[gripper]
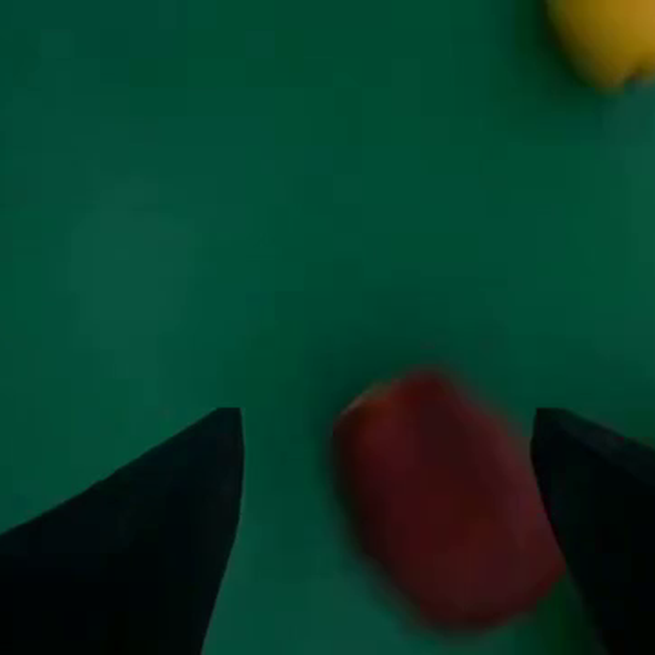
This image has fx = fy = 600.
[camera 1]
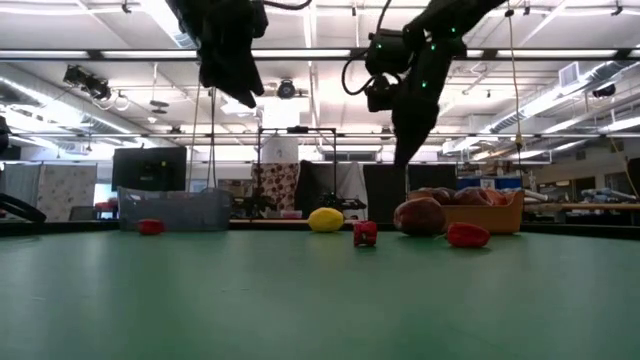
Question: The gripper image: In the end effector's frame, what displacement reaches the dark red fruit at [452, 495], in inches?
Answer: Right: 0.9 inches / down: 1.9 inches / forward: 1.9 inches

